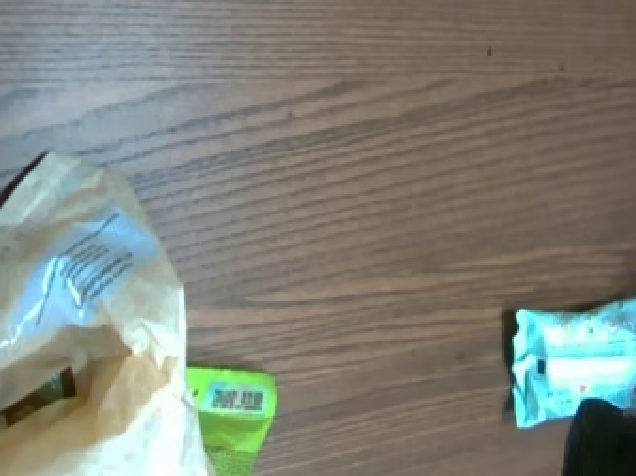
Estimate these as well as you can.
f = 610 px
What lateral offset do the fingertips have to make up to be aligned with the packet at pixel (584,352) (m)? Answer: Right: 0.245 m.
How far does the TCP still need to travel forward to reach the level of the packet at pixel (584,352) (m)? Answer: ~0.269 m.
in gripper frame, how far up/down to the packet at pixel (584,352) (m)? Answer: Down: 0.200 m.
